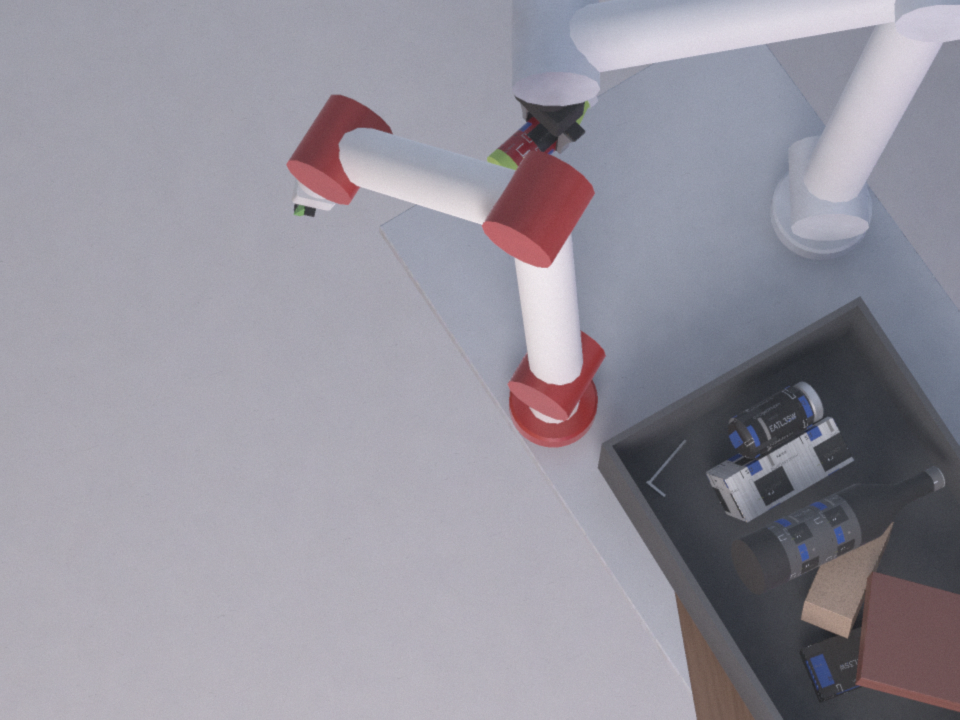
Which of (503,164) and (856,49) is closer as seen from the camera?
(503,164)

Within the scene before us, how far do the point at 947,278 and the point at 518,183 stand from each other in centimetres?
178.6

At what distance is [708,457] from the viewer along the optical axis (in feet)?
13.05

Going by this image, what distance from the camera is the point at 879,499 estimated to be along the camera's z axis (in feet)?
12.52

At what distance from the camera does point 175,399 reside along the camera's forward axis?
4.87m

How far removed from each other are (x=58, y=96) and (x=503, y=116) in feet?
2.48

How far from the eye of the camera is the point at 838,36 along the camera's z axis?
5.07 meters

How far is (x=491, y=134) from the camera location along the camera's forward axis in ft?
16.44

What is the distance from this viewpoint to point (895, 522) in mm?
3952

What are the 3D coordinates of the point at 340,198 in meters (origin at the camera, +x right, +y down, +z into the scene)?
(-0.167, -0.193, 3.549)

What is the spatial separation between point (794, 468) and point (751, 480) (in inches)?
2.38

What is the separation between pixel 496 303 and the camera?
4.04 metres

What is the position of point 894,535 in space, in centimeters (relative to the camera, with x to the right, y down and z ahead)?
(55.1, 23.3, 394.6)

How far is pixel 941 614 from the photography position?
3.82m

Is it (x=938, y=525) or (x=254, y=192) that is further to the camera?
(x=254, y=192)

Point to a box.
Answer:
(843,587)

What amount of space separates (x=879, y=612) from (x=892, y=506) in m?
0.14

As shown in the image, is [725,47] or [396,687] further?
[396,687]
